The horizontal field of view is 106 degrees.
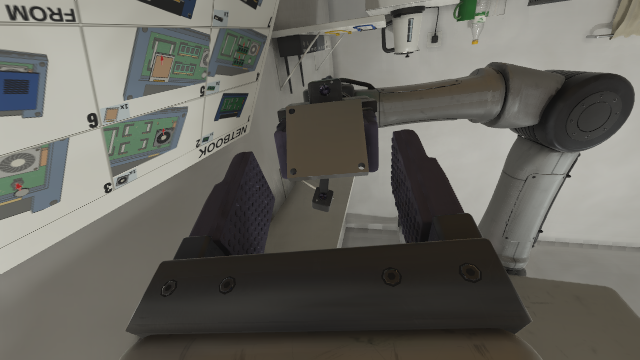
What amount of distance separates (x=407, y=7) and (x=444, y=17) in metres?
0.385

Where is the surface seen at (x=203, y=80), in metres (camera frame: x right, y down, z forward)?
(-0.153, -0.130, 0.318)

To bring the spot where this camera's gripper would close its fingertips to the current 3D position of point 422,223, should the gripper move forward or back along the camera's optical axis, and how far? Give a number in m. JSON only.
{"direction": "back", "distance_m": 0.054}

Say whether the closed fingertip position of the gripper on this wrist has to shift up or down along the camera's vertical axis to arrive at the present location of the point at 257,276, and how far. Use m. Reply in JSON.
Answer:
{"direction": "down", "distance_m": 0.032}

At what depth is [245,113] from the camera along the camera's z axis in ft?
1.524

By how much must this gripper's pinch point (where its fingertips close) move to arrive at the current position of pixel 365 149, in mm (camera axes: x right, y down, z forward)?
(28, -15, 36)

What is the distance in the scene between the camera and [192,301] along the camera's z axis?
6.4cm

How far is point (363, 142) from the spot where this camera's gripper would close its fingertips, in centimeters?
5.0

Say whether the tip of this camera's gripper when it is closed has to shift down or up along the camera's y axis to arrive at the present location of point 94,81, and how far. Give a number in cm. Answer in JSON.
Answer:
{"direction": "up", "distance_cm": 7.7}

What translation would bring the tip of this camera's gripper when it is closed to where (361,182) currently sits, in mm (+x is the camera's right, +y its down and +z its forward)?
(369, 28, 2044)

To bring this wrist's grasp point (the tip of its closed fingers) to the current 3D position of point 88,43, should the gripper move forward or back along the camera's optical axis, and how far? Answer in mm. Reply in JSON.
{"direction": "forward", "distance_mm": 55}

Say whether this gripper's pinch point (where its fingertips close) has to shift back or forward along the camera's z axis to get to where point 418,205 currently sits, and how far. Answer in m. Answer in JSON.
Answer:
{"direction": "back", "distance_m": 0.050}

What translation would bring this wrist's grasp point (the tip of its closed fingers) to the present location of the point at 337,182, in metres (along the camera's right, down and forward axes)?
(0.071, 0.016, 0.894)

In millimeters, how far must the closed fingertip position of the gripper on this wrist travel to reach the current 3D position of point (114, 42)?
217

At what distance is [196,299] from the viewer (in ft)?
0.211

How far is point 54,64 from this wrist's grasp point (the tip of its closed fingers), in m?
0.214

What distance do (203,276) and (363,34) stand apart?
1.864 m

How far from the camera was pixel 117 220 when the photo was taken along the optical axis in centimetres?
36.0

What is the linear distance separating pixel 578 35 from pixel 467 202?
4.010ft

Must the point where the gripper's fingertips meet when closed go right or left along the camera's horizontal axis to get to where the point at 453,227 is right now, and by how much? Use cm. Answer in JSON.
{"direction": "right", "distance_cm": 3.6}
